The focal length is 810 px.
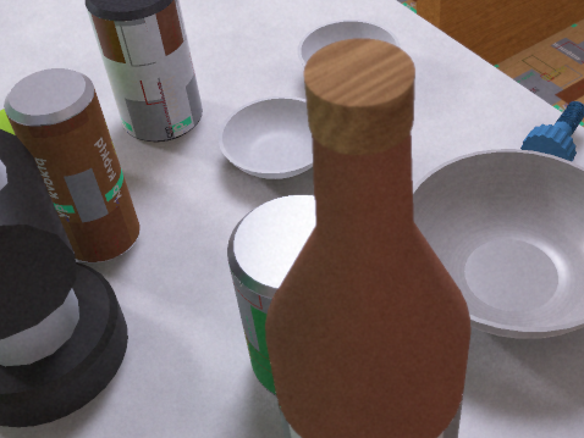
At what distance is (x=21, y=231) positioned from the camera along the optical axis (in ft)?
1.319

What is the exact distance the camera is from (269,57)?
28.69 inches

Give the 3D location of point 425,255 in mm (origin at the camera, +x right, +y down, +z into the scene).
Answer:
(44, 12, 265)

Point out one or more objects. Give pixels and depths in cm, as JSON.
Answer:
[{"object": "can", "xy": [146, 53], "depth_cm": 59.5}, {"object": "bowl", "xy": [529, 240], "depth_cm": 55.3}, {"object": "bolt", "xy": [557, 133], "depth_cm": 57.6}]

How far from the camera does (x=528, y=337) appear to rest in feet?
1.524

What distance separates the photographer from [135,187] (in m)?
0.629

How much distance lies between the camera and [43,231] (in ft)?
1.338

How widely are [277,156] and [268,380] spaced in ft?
0.686

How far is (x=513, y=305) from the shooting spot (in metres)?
0.518

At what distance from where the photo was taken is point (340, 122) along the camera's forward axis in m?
0.211

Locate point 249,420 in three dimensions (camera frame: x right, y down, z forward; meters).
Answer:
(-0.024, 0.119, 0.485)

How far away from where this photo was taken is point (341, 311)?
0.260m
